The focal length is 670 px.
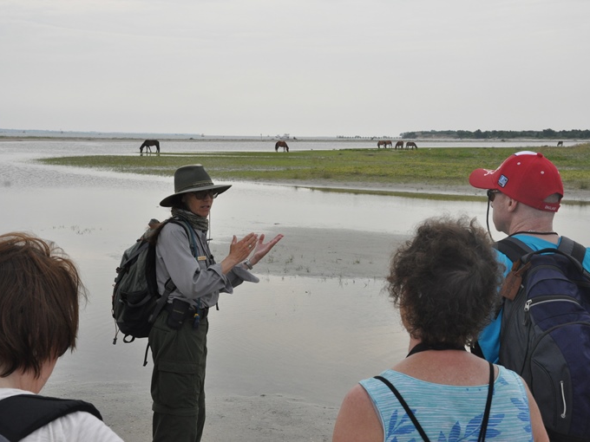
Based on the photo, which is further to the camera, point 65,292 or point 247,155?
point 247,155

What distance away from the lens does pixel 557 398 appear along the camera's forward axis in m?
2.54

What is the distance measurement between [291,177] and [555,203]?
2960 cm

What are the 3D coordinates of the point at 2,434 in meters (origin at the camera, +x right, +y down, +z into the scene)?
(-0.64, 0.46, 1.44)

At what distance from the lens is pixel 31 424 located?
1.47m

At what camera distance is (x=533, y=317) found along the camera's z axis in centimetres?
267

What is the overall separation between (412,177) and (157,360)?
2779 centimetres

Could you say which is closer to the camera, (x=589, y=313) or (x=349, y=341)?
(x=589, y=313)

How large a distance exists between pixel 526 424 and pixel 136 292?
2.71 meters

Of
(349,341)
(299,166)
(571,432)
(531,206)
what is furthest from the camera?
(299,166)

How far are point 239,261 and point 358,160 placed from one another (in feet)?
140

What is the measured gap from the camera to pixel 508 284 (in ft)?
9.25

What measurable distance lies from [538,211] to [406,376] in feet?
4.96

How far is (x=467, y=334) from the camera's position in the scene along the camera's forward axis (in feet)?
7.06

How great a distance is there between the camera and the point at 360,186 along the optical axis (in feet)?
92.8

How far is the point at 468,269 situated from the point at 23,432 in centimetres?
138

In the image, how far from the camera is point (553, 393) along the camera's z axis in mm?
2548

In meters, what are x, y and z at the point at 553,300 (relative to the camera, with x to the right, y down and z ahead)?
(1.03, 0.32, 2.68)

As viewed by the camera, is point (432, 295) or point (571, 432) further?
point (571, 432)

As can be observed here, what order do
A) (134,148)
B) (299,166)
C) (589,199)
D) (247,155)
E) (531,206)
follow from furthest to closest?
(134,148) → (247,155) → (299,166) → (589,199) → (531,206)

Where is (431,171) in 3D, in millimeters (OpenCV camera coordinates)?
(6926, -2530, 33940)

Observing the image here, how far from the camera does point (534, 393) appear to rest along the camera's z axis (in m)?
2.60

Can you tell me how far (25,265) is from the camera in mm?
1735
